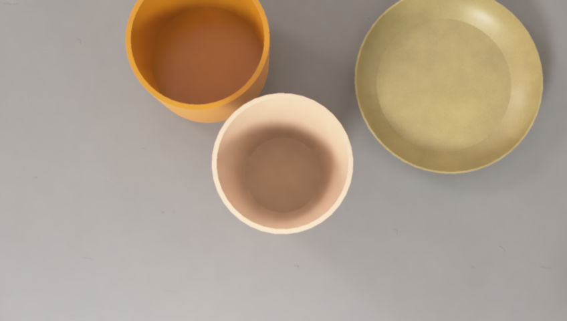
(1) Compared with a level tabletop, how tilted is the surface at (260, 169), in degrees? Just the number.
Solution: 0
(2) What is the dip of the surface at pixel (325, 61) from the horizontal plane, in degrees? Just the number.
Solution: 0
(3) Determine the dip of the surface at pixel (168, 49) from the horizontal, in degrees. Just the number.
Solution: 0
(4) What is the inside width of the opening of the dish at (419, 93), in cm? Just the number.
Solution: 14.0
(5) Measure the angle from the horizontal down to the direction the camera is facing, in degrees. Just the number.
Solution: 85
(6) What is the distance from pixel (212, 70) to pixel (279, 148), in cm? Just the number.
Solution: 8.0
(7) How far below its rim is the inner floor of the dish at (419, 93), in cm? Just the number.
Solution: 2.0
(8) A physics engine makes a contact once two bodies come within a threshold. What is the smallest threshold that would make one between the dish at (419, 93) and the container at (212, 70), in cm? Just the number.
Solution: 6.6
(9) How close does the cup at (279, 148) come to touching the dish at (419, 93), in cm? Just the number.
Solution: 3.8
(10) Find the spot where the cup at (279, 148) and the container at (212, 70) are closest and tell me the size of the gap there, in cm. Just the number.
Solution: 1.4
